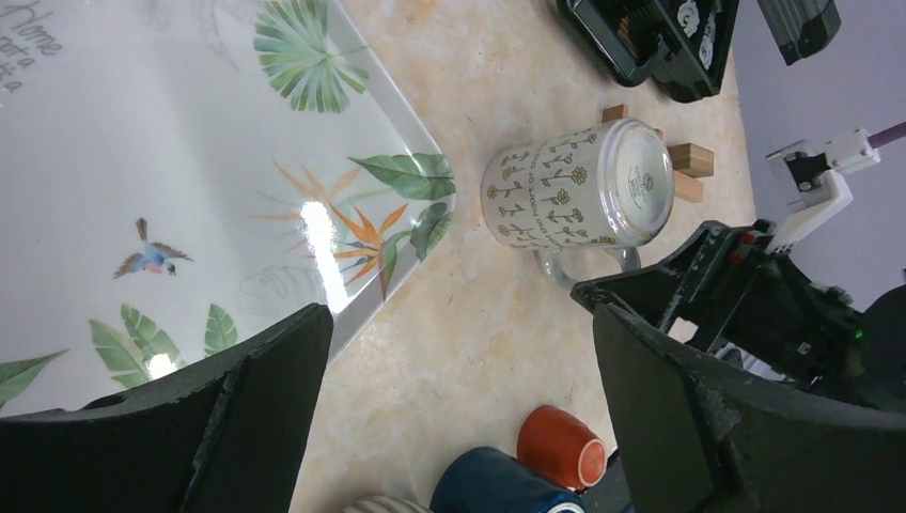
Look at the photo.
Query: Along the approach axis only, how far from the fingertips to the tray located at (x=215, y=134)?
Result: about 132 millimeters
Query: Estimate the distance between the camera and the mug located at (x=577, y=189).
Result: about 300 millimeters
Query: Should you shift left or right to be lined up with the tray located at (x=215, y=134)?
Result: left
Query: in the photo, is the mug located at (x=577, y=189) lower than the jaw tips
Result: no
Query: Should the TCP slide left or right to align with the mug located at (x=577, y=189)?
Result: right
